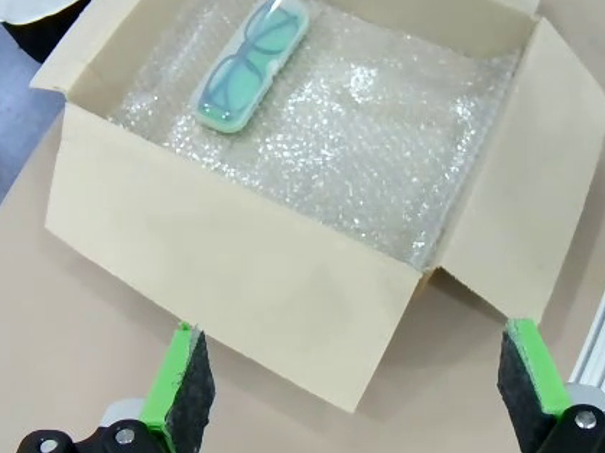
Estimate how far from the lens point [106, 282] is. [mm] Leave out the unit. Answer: 484
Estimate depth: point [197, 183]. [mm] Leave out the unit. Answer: 398
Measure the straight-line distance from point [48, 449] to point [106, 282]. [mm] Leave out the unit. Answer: 419
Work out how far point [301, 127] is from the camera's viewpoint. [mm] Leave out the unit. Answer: 498
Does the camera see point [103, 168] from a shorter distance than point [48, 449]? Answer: no
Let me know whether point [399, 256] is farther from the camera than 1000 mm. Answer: no
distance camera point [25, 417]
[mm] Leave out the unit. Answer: 453
